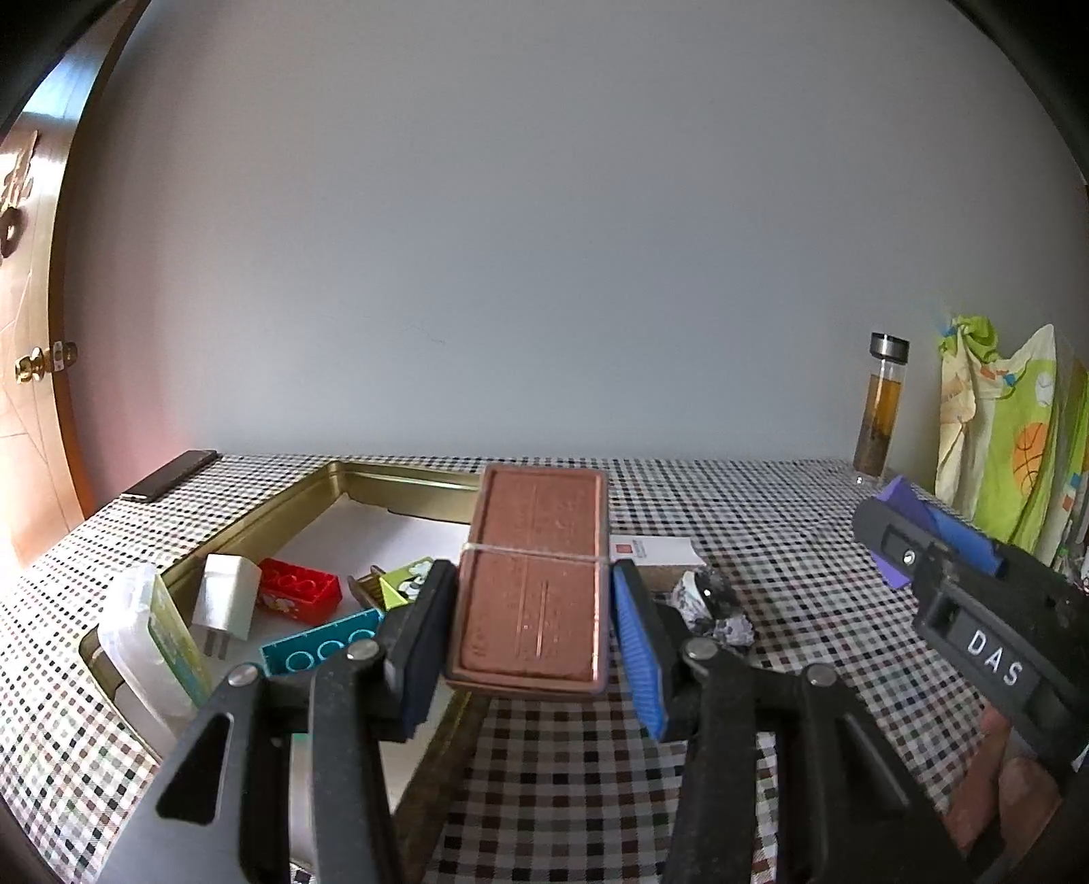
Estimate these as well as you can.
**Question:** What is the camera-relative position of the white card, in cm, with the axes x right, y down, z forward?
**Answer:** 8.5, 6.0, 26.9

